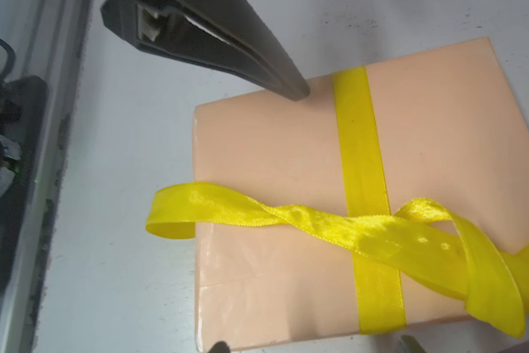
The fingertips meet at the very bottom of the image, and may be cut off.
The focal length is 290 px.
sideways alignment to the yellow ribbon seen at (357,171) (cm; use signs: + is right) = 3.7
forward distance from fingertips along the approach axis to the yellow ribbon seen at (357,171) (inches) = 3.1
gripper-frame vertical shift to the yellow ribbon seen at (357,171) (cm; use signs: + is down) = -2.5
